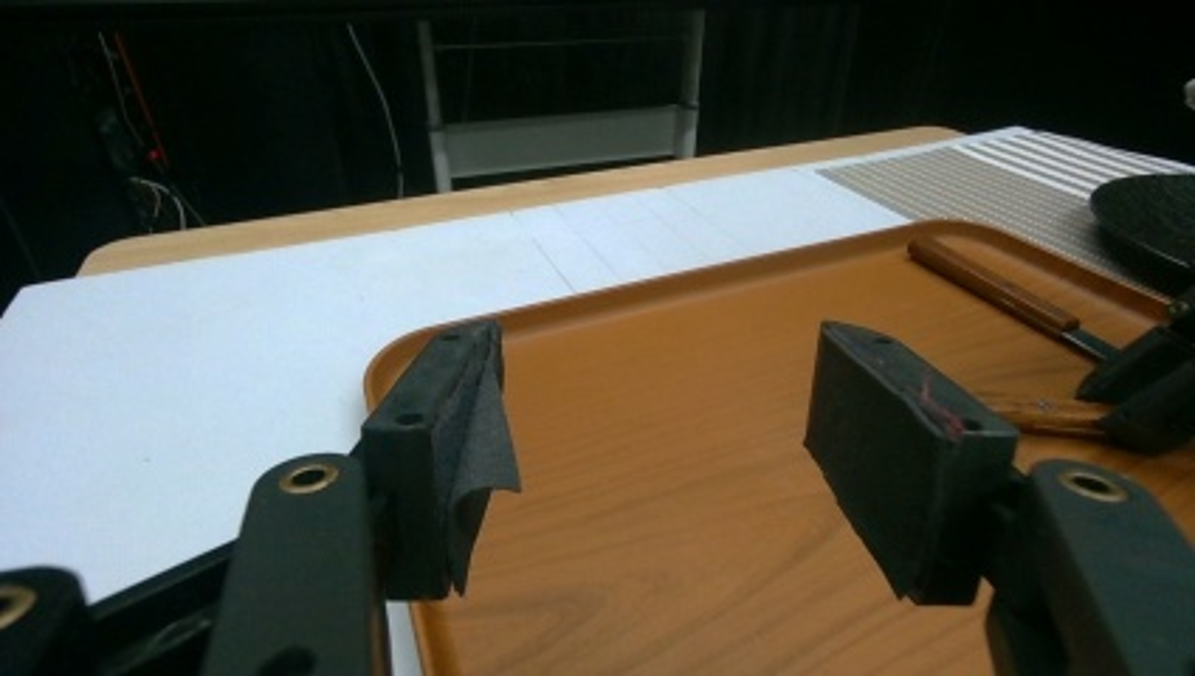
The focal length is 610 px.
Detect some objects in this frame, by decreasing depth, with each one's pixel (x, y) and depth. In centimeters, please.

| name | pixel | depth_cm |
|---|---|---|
| striped placemat | [1038, 187] | 46.9 |
| brown wooden tray | [672, 514] | 20.8 |

